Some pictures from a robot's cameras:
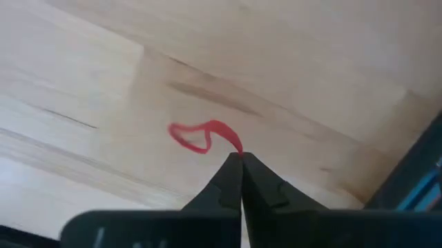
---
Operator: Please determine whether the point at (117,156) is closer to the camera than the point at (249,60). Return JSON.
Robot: {"answer": false}
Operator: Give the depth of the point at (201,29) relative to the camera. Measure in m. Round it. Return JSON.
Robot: {"answer_m": 0.14}
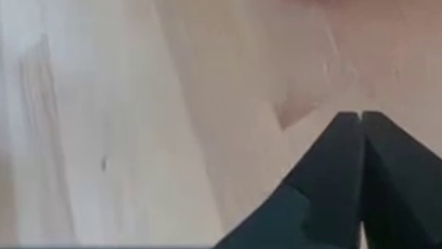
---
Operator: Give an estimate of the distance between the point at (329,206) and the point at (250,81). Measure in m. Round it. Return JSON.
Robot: {"answer_m": 0.21}
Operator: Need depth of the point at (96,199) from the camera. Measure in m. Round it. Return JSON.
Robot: {"answer_m": 0.32}
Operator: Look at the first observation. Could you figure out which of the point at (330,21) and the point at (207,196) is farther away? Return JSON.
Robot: {"answer": "point at (330,21)"}
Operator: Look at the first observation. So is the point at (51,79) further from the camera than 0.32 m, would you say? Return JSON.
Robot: {"answer": false}
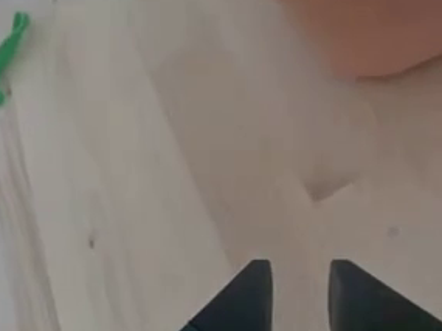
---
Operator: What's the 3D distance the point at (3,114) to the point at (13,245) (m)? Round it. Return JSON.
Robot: {"answer_m": 0.10}
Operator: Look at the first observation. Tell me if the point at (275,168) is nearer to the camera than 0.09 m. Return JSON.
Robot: {"answer": false}
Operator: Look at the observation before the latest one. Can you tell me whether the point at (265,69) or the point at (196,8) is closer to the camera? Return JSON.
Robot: {"answer": "point at (265,69)"}
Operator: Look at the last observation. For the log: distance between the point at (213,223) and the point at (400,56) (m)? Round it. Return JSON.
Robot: {"answer_m": 0.11}
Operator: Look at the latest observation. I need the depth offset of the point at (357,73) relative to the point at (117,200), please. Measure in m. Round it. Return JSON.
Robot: {"answer_m": -0.04}
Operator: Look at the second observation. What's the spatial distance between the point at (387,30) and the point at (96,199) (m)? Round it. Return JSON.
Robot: {"answer_m": 0.19}
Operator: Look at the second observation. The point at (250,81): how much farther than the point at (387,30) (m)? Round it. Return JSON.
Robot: {"answer_m": 0.04}
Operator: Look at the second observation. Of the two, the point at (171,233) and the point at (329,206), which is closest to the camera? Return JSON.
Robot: {"answer": "point at (329,206)"}
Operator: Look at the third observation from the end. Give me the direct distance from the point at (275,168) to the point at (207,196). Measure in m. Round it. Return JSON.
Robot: {"answer_m": 0.12}
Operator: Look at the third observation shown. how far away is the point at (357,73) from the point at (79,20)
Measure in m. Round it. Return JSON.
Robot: {"answer_m": 0.21}
